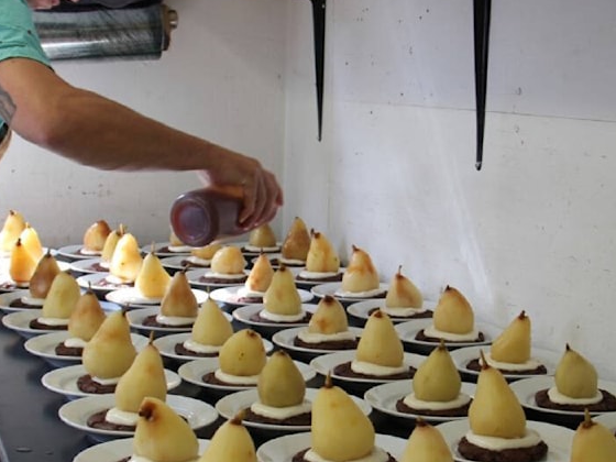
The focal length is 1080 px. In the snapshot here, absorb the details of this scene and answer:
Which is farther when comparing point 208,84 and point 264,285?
point 208,84

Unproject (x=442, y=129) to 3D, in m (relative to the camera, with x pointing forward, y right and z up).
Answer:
(2.21, 0.28, 0.21)

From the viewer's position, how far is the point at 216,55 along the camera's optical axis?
120 inches

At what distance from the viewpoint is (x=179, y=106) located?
3.02 meters

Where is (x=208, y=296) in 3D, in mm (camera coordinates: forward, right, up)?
(2091, -192, -126)

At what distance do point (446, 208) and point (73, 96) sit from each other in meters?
0.98

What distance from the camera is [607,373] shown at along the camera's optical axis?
1.75 m

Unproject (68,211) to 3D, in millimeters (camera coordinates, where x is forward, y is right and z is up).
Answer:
(2985, -661, 53)

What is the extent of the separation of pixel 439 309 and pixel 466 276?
231 millimetres

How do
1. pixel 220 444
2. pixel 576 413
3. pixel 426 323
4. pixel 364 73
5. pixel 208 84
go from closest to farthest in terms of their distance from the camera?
pixel 220 444 → pixel 576 413 → pixel 426 323 → pixel 364 73 → pixel 208 84

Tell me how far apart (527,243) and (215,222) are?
0.65 meters

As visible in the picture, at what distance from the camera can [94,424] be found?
1.48 meters

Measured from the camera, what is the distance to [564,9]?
1.81 m

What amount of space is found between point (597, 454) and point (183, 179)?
2.07 metres

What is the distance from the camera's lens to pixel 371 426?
1.34 metres

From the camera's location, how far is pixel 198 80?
9.96ft

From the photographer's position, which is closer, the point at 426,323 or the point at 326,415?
the point at 326,415

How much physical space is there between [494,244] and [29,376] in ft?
2.90

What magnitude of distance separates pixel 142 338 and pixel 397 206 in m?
0.76

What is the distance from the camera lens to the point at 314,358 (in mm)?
1836

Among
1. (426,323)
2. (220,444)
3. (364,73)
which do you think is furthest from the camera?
(364,73)

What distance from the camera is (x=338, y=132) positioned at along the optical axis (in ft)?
8.99

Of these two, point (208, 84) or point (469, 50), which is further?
point (208, 84)
